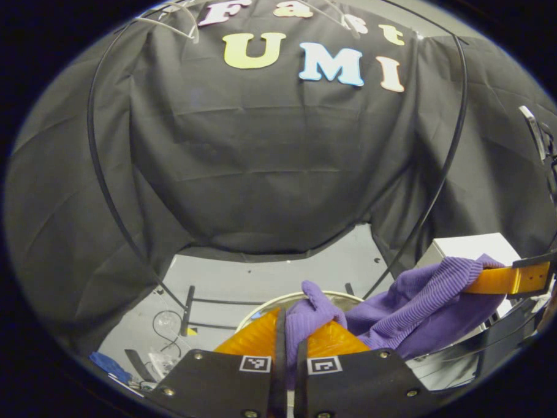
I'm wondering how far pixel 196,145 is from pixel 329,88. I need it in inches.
28.0 in

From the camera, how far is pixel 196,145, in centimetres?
82.0 cm

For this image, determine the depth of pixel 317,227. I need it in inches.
47.1 in

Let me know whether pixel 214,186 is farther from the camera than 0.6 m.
yes

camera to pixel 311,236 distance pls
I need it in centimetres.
123.8 cm

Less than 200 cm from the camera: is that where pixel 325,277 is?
yes

